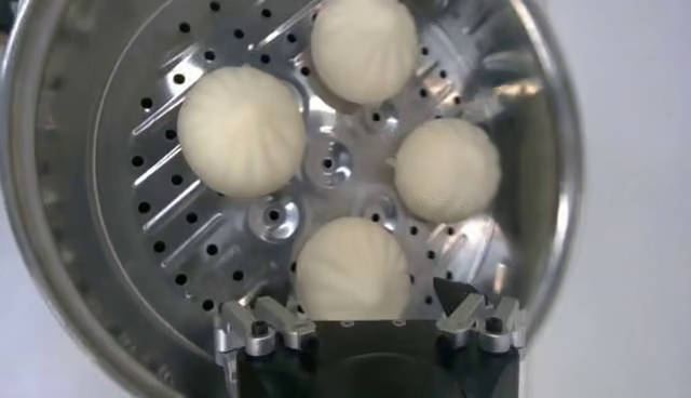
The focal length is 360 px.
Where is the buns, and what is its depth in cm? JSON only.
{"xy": [240, 130], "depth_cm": 18.3}
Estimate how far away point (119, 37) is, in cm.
20.0
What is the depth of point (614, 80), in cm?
38.4
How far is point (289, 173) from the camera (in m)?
0.205
